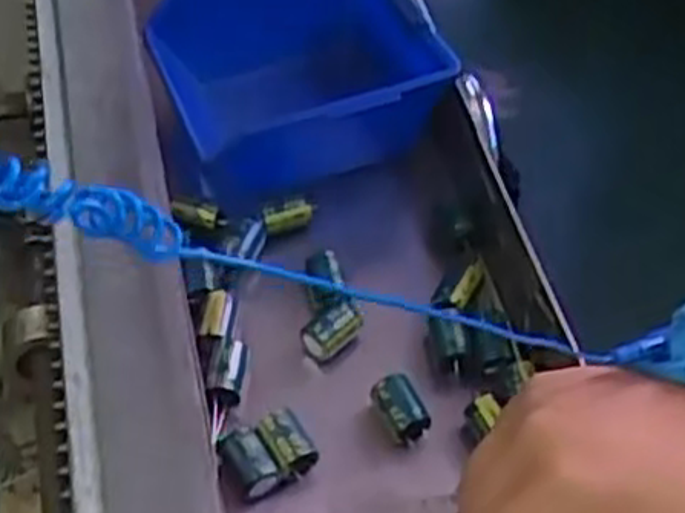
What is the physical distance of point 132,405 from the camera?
0.404m

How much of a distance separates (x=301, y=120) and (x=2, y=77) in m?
0.271

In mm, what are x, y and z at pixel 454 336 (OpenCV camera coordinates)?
(49, 35, 474)

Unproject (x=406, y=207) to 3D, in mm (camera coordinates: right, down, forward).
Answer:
(33, -25, 549)

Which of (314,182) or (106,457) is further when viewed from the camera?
(314,182)

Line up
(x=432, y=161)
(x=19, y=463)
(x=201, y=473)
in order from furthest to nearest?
(x=432, y=161) > (x=19, y=463) > (x=201, y=473)

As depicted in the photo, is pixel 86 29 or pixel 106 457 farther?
pixel 86 29

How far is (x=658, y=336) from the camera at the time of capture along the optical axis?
402mm

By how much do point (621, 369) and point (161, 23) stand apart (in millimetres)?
296

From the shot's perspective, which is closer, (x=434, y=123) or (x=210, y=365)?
(x=210, y=365)

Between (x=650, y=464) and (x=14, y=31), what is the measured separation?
0.478 metres

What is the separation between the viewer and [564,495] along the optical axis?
346mm

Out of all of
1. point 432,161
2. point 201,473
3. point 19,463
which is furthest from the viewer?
point 432,161

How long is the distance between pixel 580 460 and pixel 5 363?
29.5 cm

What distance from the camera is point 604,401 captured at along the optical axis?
387mm

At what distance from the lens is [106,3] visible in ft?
1.852

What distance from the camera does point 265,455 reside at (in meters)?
0.432

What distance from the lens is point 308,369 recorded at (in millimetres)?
480

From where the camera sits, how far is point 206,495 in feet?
1.232

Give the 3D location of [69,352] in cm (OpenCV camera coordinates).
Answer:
(-10.6, 3.8, 41.2)

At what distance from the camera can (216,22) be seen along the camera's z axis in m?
0.549
